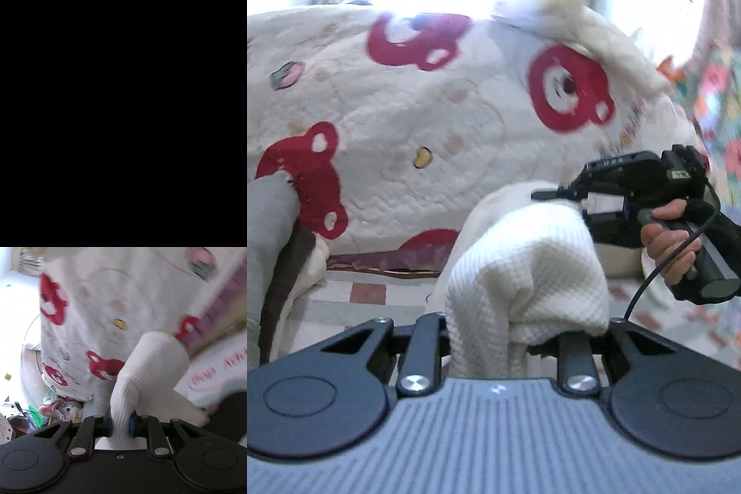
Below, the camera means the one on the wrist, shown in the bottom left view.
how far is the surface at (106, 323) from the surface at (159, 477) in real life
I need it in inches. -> Straight line: 16.4 inches.
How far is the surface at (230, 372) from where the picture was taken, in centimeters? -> About 26.5 centimeters from the camera.
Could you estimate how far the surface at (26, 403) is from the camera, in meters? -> Roughly 1.153 meters.
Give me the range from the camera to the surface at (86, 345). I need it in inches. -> Approximately 20.3 inches.
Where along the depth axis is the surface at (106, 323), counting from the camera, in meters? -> It's roughly 0.410 meters from the lens.
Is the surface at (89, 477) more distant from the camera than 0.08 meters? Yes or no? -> no
